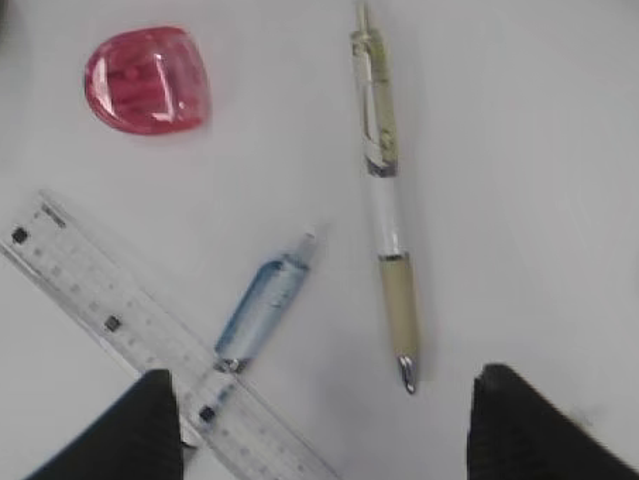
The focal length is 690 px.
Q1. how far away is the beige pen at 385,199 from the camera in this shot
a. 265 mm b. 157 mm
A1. a

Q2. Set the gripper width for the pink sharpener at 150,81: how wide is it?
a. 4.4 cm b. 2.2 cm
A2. a

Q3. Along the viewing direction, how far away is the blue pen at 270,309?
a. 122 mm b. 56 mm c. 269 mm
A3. c

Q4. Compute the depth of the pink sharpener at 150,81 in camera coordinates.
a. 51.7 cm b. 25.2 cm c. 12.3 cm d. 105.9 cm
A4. b

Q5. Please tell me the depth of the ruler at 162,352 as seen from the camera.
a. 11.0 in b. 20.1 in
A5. a

